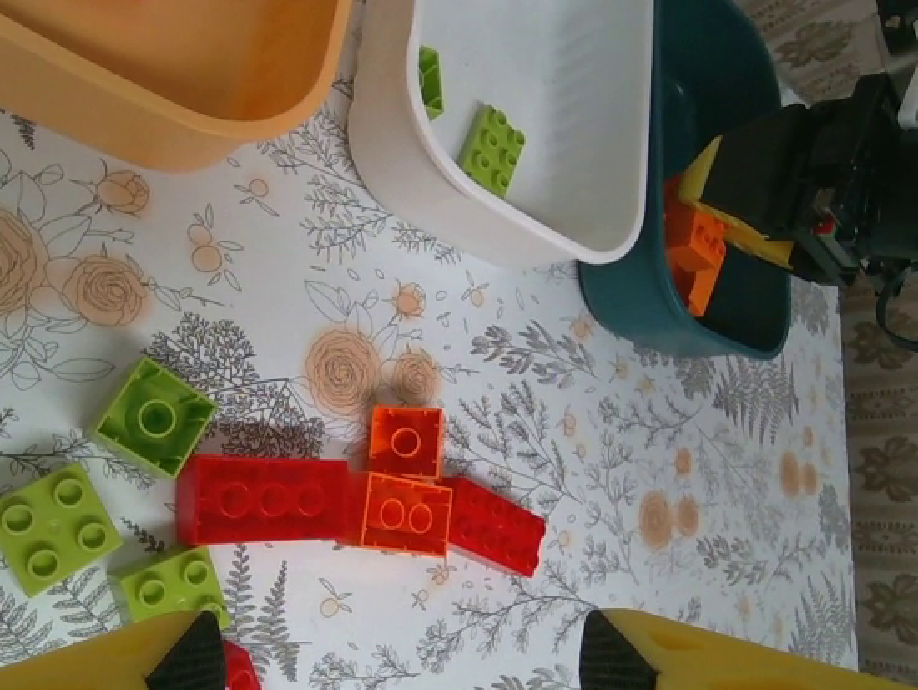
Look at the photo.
In this picture, the orange tray located at (192, 82) is left of the gripper or right?

left

How far should the end effector advance along its axis to be level with the lime brick located at (52, 527)?

roughly 9.7 centimeters

What's the along-axis gap between the gripper tips and the white rounded plastic tray located at (563, 65)?

roughly 38.7 centimeters

